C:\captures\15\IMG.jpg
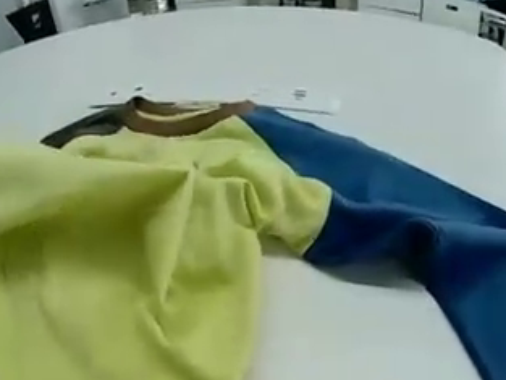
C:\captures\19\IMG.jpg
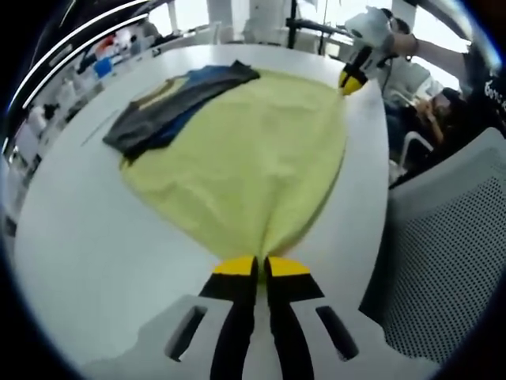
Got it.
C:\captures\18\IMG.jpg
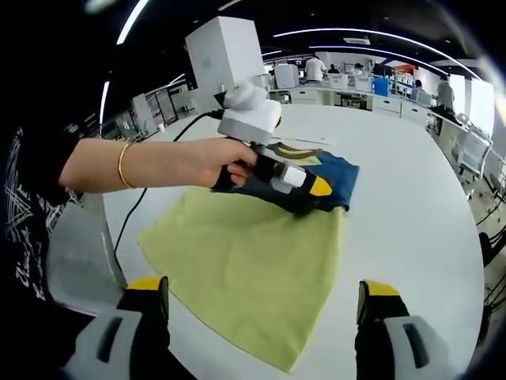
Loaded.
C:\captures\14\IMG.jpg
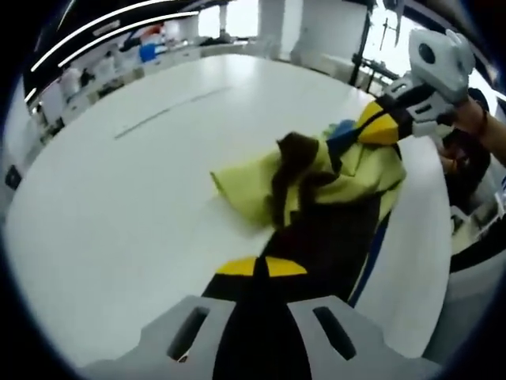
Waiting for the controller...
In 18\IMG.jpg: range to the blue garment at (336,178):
300 millimeters
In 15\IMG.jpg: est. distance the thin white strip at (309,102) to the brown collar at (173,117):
139 millimeters
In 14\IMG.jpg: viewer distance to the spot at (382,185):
137 millimeters
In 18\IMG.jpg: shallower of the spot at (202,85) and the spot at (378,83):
The spot at (378,83)
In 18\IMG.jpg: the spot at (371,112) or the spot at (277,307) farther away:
The spot at (371,112)
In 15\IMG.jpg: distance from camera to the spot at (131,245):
166 millimeters
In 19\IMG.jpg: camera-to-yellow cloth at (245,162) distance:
171 millimeters
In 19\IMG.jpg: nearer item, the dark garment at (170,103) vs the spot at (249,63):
The dark garment at (170,103)
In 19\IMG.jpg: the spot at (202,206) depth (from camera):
145 millimeters
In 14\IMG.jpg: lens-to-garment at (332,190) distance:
124 millimeters
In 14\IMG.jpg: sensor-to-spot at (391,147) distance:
141 millimeters
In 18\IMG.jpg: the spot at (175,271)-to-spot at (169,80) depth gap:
3909 millimeters
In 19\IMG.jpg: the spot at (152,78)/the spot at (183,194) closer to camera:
The spot at (183,194)
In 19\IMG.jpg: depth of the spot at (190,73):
332 millimeters
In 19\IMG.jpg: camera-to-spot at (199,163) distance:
174 millimeters
